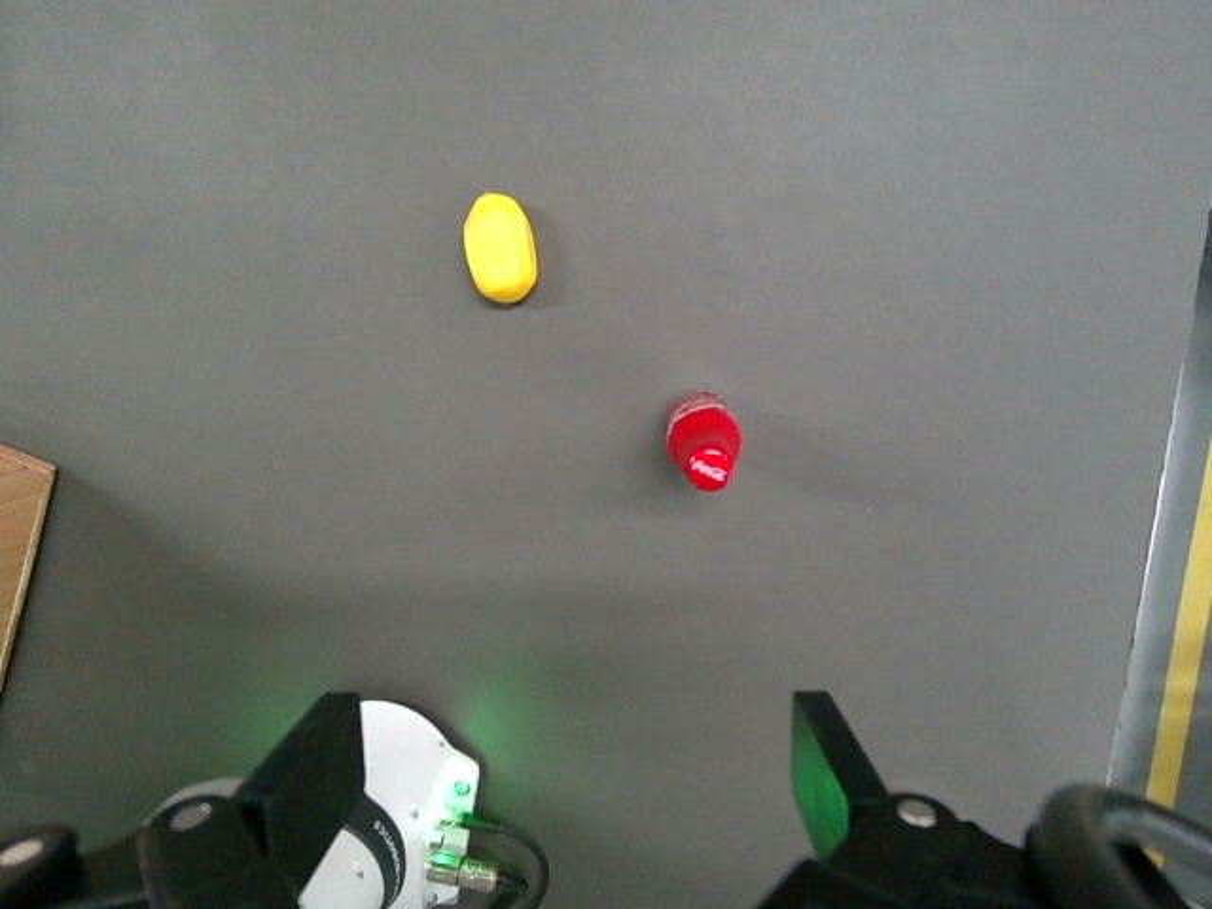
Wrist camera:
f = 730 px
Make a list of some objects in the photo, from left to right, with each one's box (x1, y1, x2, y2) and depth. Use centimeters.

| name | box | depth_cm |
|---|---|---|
| brown wooden box | [0, 445, 55, 687] | 61.9 |
| yellow computer mouse | [464, 193, 538, 305] | 54.5 |
| red bottle | [667, 390, 742, 492] | 44.9 |

